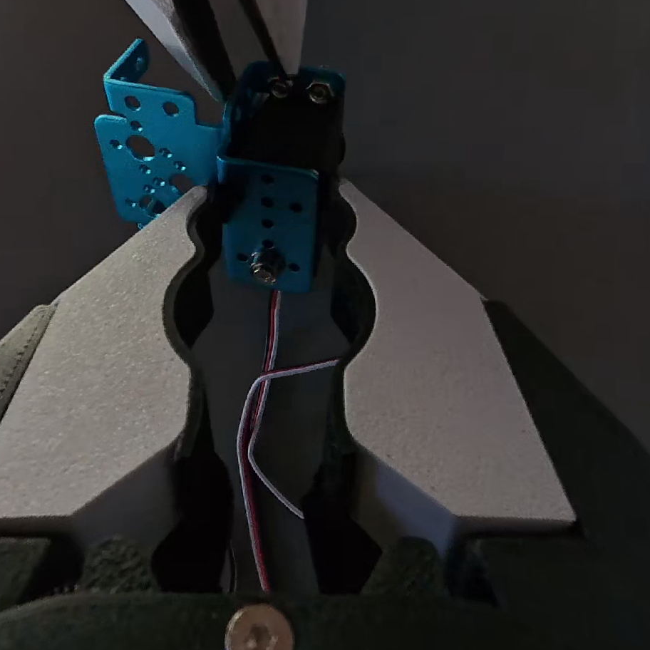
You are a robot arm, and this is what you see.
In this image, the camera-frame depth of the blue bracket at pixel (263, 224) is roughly fourteen centimetres.
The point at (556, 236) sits eighteen centimetres from the camera.
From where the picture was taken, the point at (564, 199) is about eighteen centimetres away.
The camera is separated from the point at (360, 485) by eight centimetres.
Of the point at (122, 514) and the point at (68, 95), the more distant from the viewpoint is the point at (68, 95).
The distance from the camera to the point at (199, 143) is fourteen centimetres.
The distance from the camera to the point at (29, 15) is twenty-three centimetres.
